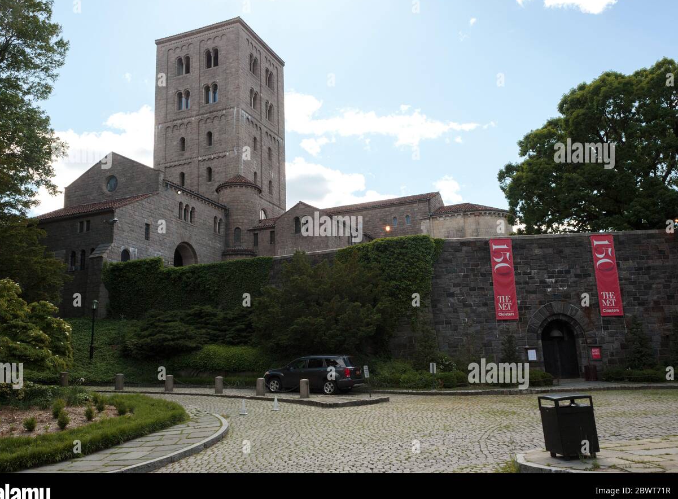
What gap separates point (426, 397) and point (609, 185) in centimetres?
1921

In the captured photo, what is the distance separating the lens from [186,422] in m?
12.4

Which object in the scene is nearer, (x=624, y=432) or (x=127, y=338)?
(x=624, y=432)

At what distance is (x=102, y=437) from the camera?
31.0 ft

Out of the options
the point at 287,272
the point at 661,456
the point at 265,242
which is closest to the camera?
the point at 661,456

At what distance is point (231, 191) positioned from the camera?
50568 mm

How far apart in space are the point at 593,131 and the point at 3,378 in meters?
31.9

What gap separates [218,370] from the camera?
84.8ft

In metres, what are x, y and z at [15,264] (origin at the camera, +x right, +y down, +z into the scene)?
(-15.55, 0.72, 25.70)

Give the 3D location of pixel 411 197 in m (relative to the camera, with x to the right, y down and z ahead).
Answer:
(6.62, -4.70, 49.19)

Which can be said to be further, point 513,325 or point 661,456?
point 513,325

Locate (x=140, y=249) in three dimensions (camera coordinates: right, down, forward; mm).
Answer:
(-14386, 22, 38938)

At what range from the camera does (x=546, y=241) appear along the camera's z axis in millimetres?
26940

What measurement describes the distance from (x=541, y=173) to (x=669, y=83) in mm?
7985

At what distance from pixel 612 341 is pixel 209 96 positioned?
49.9m

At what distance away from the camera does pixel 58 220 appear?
39433 millimetres

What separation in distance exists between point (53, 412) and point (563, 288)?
22.6m

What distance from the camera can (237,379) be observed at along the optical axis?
24460 mm

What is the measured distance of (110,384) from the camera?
82.6ft

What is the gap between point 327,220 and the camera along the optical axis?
146 feet

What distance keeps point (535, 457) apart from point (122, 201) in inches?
1459

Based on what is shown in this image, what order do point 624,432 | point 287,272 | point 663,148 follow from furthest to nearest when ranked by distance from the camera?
point 663,148 > point 287,272 > point 624,432

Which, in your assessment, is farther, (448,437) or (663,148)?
(663,148)
